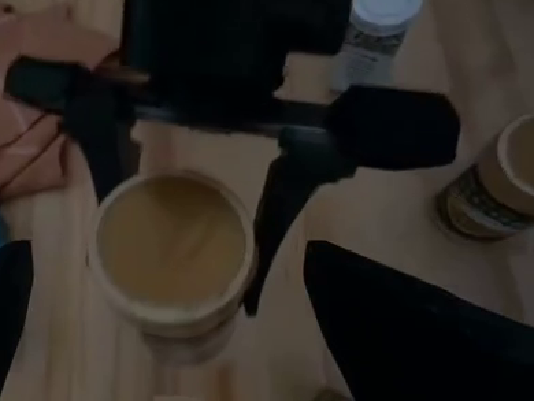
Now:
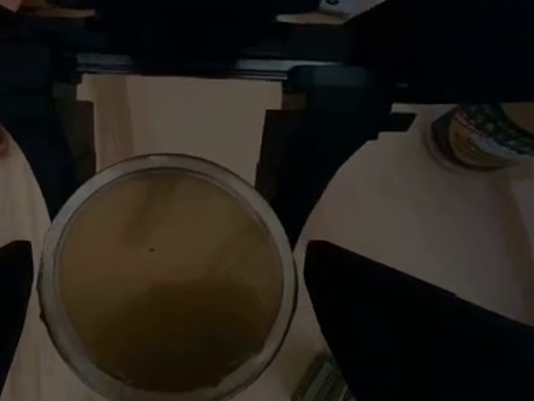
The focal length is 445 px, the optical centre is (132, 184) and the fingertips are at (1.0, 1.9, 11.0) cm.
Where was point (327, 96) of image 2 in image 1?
[302, 148]
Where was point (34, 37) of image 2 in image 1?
[107, 91]
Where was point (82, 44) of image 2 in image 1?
[139, 98]
